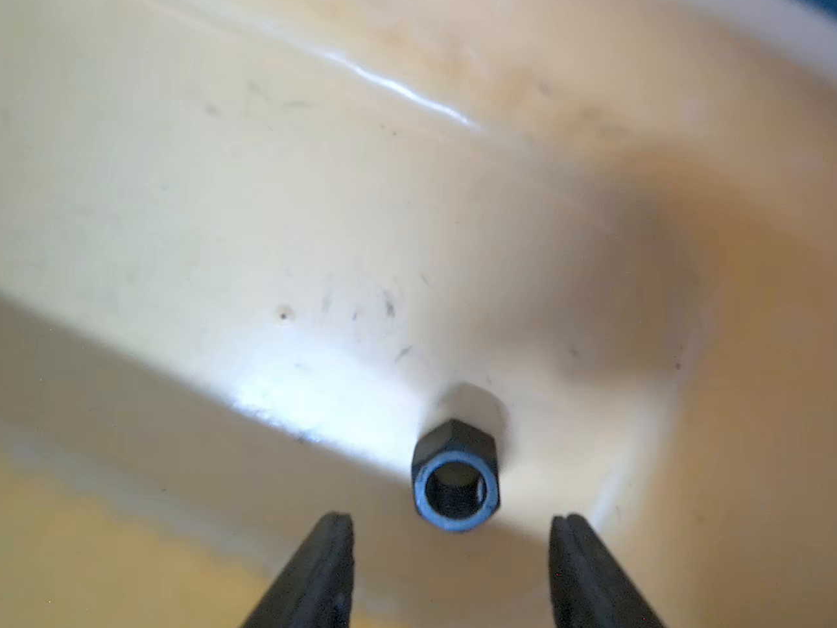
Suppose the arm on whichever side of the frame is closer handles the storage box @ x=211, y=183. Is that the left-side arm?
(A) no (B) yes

(B) yes

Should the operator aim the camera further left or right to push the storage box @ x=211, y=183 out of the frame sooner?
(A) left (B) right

(B) right

